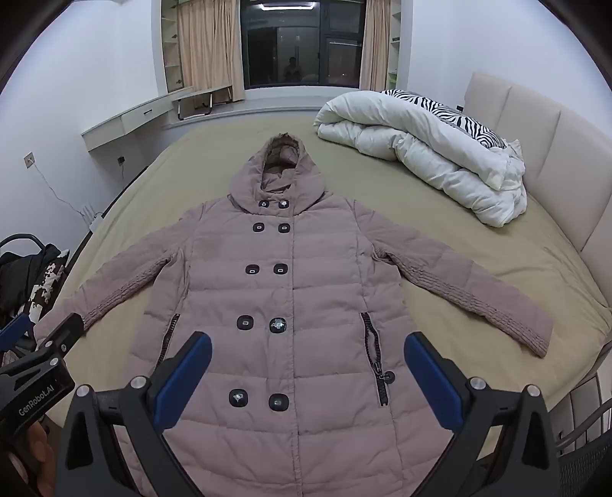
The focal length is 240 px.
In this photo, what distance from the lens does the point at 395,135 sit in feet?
2.485

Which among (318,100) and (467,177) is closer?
(467,177)

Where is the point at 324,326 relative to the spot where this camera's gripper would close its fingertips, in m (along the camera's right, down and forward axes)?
(0.025, 0.058, 0.216)

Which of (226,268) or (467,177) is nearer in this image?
(226,268)

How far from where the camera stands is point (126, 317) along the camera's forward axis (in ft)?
1.159

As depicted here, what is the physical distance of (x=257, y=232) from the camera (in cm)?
49.8

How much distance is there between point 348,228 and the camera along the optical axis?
51.2cm

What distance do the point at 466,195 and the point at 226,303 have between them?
30.17 inches

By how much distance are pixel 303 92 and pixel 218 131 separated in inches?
78.46

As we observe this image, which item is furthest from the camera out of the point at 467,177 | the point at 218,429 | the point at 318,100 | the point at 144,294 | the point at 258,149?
the point at 318,100

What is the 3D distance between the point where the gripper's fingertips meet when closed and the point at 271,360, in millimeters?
210

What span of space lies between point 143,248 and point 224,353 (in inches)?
13.79

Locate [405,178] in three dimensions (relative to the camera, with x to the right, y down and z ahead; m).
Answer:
(0.355, -0.310, 0.759)

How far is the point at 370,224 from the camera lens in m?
0.529

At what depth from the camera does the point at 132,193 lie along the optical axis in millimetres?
710

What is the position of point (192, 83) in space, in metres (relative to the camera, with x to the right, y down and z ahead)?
(-1.446, -2.262, 2.026)

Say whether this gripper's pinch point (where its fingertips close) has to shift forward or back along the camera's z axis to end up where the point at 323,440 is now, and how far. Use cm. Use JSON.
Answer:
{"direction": "forward", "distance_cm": 10.3}

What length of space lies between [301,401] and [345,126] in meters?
1.020

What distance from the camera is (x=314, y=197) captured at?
0.573 meters

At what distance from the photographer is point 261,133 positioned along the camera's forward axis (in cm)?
107.5

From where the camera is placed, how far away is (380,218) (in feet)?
1.811

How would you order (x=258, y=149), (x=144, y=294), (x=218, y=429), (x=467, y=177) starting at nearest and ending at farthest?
(x=218, y=429) < (x=144, y=294) < (x=467, y=177) < (x=258, y=149)

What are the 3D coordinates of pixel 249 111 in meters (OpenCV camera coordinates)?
(-0.579, -1.527, 1.938)

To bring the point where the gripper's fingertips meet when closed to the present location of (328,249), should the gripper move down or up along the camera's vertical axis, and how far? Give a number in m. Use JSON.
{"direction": "up", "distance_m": 0.065}

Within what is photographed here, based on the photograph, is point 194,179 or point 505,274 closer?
point 505,274

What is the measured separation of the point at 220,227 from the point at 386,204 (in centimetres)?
44.9

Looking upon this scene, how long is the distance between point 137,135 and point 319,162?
93.71 inches
